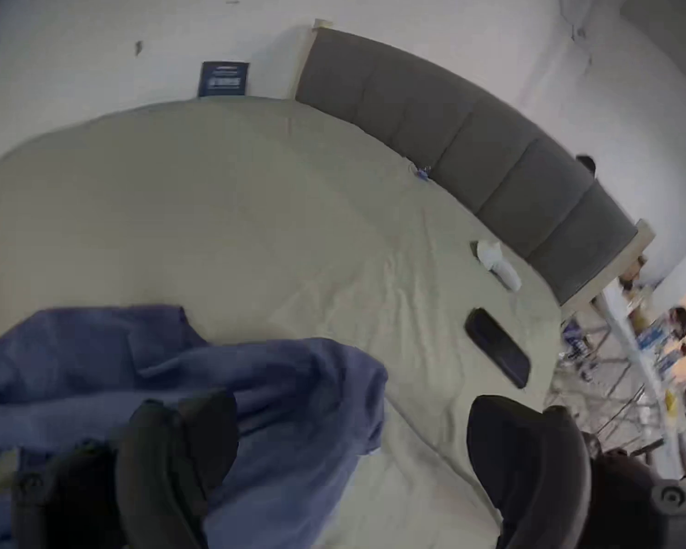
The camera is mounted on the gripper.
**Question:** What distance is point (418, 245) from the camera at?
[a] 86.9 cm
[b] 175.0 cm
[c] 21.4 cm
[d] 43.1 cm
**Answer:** d

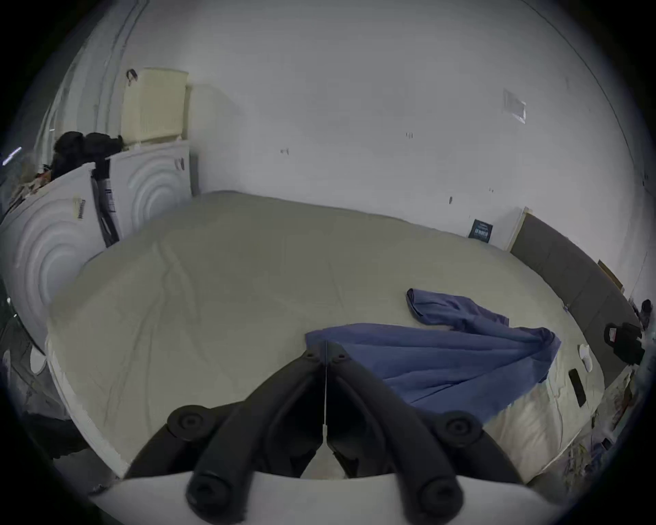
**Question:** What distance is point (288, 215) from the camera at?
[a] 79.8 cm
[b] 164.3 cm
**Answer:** a

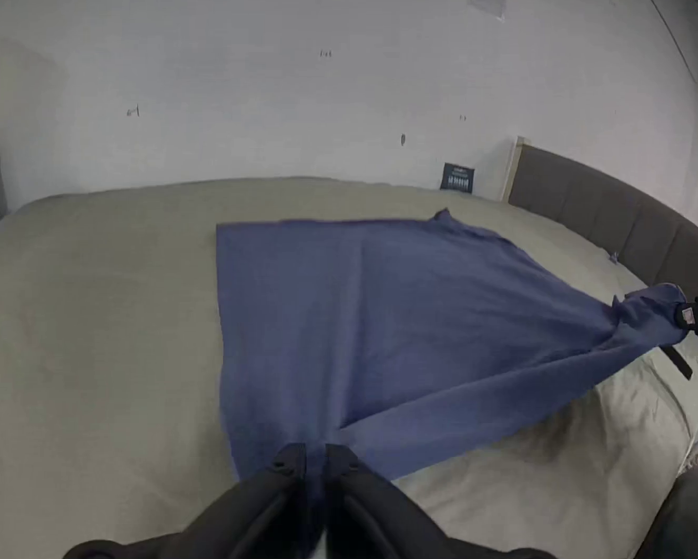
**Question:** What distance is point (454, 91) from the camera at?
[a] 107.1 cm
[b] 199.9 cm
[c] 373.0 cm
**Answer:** a

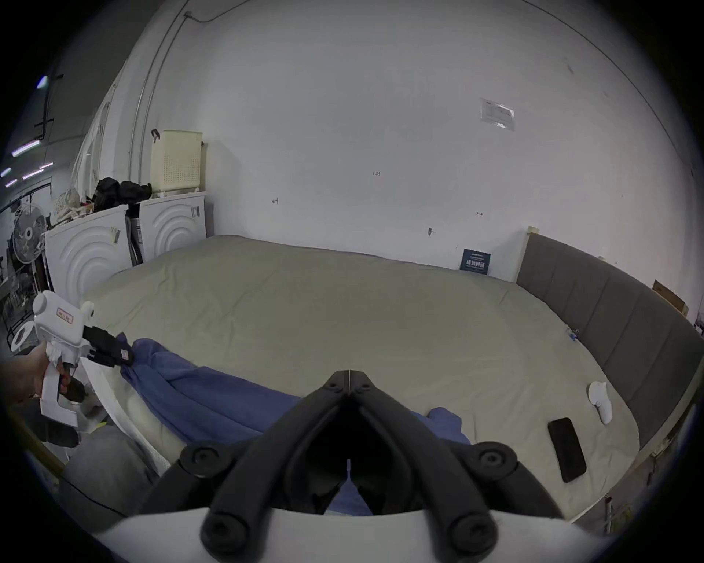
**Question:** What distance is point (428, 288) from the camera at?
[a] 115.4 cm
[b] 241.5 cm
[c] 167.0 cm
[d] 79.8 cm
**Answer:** d

